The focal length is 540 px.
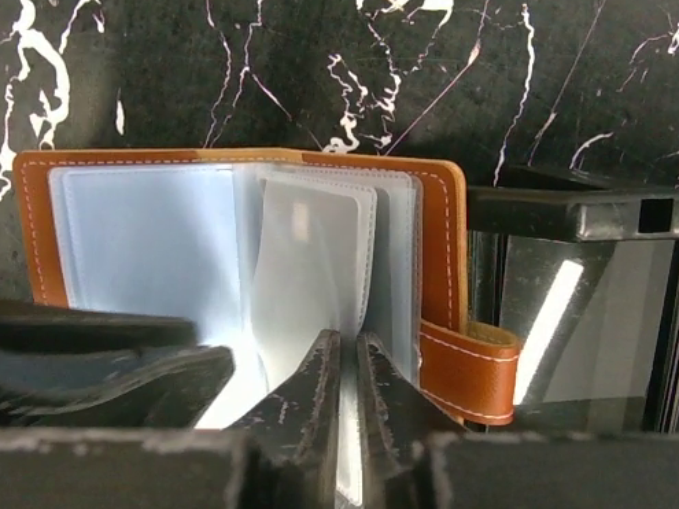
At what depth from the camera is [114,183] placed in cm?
16.9

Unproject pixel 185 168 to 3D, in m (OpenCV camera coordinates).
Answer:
(-0.048, -0.027, 0.170)

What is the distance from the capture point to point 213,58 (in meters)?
0.173

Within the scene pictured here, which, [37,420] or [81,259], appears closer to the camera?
[37,420]

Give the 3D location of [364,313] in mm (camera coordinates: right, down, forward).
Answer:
(7, 16, 142)

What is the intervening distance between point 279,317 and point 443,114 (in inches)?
3.36

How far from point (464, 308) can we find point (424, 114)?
0.076 meters

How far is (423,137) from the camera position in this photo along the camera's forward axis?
180mm

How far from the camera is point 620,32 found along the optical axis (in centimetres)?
17.2

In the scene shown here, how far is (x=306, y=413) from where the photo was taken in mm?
93

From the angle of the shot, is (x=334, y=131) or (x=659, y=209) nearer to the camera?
(x=659, y=209)

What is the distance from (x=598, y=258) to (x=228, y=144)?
0.135 meters

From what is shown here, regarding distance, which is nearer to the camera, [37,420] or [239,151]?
[37,420]

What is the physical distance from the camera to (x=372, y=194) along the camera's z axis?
136 mm

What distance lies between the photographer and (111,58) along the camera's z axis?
0.173 m

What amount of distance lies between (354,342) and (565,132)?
0.103 meters

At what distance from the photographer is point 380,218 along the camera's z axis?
0.139 m

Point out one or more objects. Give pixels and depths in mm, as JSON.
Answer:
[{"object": "black box", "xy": [627, 213], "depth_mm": 107}]
